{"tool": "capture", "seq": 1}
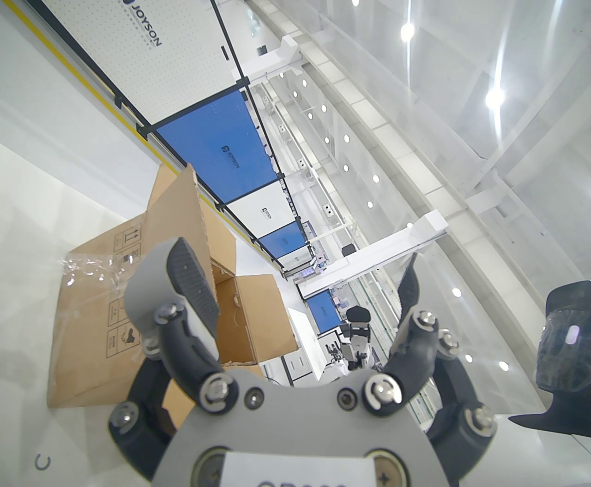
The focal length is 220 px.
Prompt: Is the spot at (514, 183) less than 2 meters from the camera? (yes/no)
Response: No.

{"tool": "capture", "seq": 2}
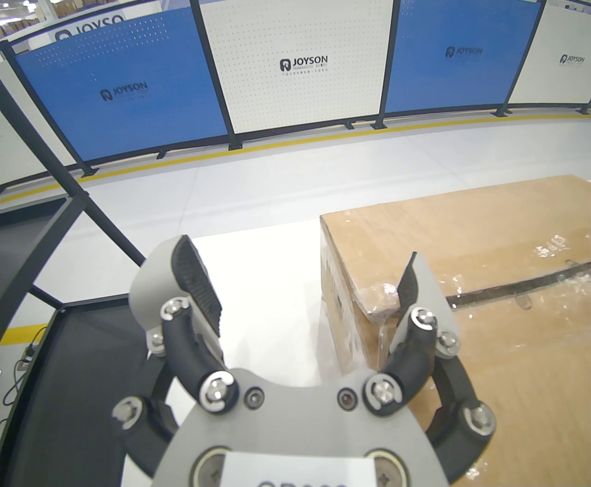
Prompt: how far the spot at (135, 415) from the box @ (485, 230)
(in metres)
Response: 0.24

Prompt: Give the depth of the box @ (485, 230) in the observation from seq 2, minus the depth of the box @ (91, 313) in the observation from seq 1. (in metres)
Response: -0.10

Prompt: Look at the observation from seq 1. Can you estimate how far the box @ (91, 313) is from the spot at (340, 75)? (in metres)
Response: 7.09

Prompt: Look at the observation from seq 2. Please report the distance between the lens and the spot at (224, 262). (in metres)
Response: 0.39

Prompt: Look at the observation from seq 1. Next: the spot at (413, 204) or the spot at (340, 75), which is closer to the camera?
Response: spot at (413, 204)

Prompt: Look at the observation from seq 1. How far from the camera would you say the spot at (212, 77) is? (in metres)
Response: 1.96

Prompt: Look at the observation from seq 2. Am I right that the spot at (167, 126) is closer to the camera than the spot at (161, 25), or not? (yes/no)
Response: No.

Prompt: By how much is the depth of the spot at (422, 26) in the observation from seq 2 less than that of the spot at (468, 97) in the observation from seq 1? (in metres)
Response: 1.48

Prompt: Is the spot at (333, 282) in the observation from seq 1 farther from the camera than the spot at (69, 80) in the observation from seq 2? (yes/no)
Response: Yes.

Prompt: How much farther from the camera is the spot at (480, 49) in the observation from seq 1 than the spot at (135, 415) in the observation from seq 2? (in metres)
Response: 2.55

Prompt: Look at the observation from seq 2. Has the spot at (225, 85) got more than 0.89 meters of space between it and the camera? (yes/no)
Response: Yes.

